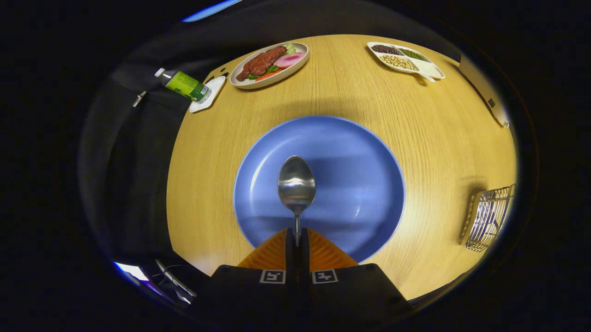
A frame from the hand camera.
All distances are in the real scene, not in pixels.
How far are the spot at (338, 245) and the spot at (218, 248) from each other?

22.1 cm

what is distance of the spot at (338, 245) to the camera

15.1 cm

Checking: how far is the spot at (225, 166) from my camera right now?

24.5 cm

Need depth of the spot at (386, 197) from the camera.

14.4 cm

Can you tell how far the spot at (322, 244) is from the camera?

10.7 cm

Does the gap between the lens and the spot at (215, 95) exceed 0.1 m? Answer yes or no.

yes

